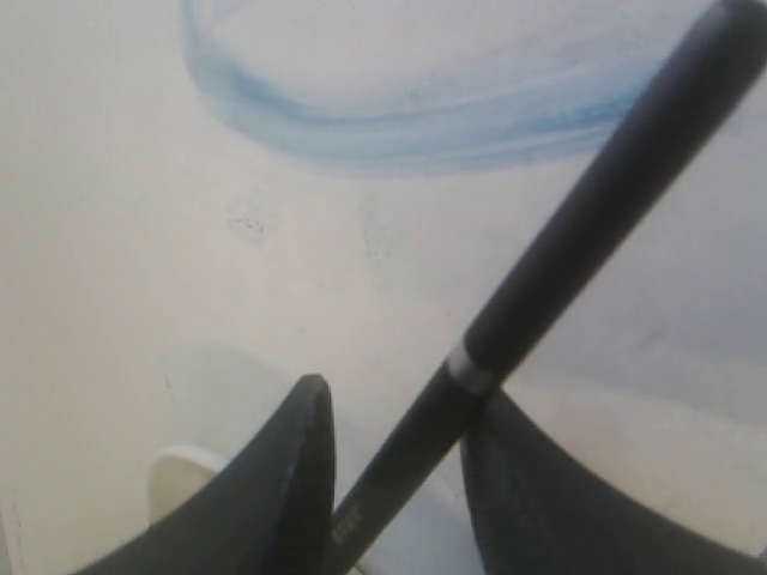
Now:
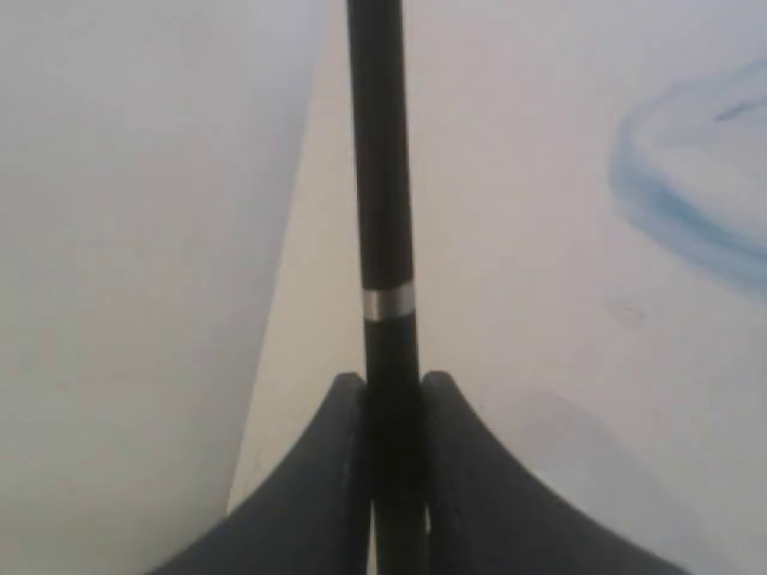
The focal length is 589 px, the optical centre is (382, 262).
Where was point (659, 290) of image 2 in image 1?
[271, 192]
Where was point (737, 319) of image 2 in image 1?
[338, 200]
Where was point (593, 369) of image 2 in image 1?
[250, 301]
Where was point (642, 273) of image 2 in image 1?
[253, 178]
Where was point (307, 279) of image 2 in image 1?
out of view
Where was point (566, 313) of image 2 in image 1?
[210, 247]
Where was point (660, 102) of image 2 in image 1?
out of view
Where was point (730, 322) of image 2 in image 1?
[334, 206]
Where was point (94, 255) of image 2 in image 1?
out of view
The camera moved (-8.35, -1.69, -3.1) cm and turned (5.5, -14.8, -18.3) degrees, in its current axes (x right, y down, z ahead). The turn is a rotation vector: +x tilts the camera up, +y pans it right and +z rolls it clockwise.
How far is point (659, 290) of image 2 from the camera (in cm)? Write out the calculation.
In image 1: (271, 192)
Lens distortion: small
Corrected for the turn = (271, 192) rotated by (-5.5, 14.8, 18.3) degrees = (440, 242)
Disparity in x = 440 - 659 = -219 px
Pixels from centre = 440 - 382 = 58 px
Depth = (focal length * move right - pixels from centre * move ahead) / disparity = (589 * (-8.35) - 58 * (-3.1)) / (-219) = (-4918.15 - (-179.8)) / (-219) = -4738.35 / (-219) = 21.6 cm
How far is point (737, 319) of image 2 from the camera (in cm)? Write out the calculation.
In image 1: (338, 200)
Lens distortion: small
Corrected for the turn = (338, 200) rotated by (-5.5, 14.8, 18.3) degrees = (502, 269)
Disparity in x = 502 - 737 = -235 px
Pixels from centre = 502 - 382 = 120 px
Depth = (focal length * move right - pixels from centre * move ahead) / disparity = (589 * (-8.35) - 120 * (-3.1)) / (-235) = (-4918.15 - (-372)) / (-235) = -4546.15 / (-235) = 19.3 cm
